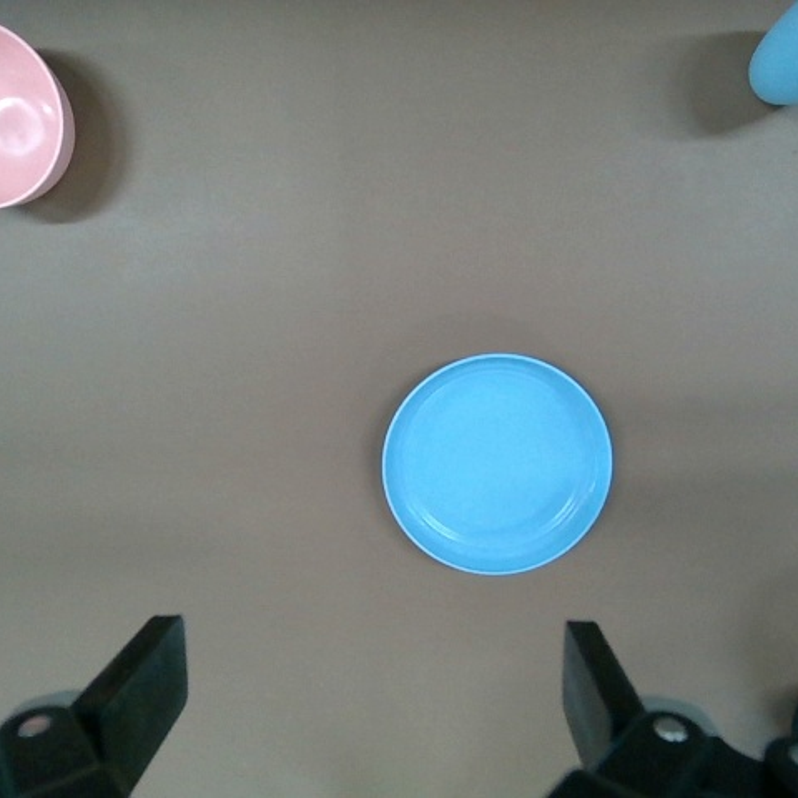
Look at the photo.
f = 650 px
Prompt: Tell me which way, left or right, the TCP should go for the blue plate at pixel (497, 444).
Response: I'm going with right.

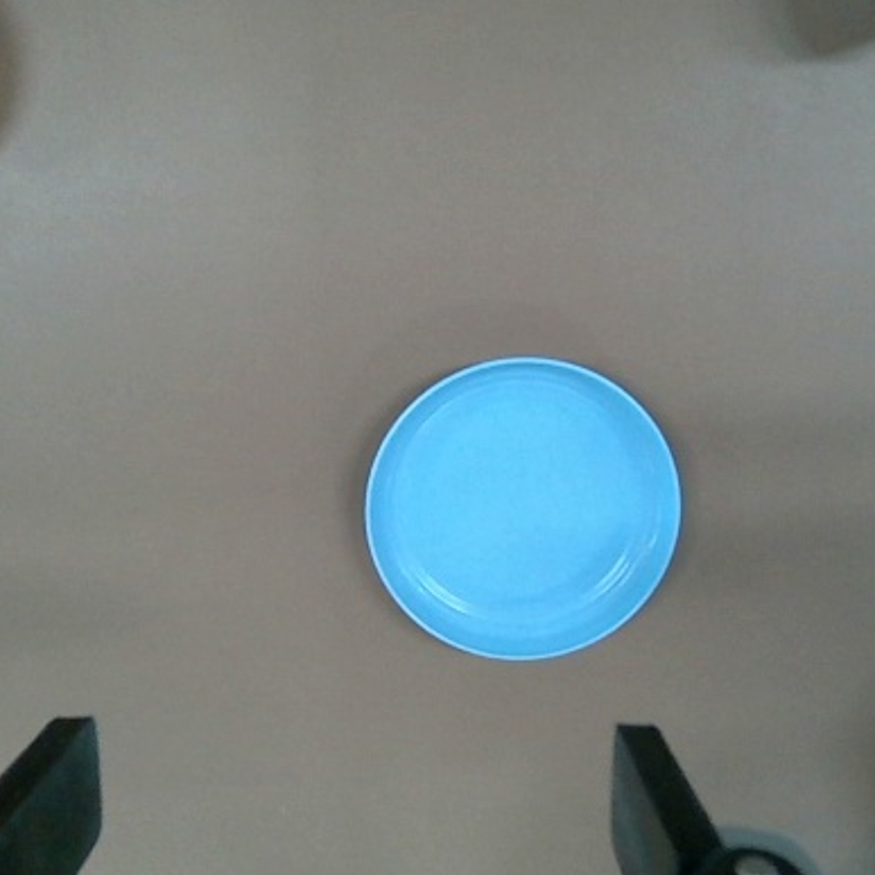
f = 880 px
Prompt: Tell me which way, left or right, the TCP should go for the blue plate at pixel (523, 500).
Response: I'm going with right.

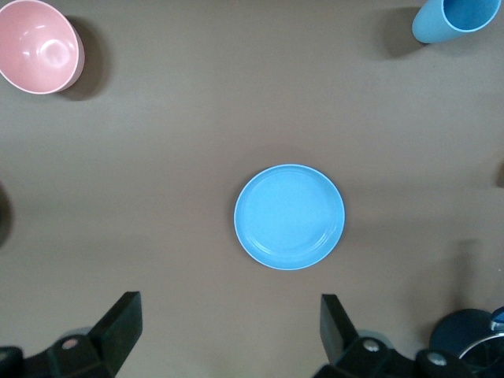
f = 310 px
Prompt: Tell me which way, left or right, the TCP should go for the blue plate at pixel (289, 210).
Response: I'm going with right.

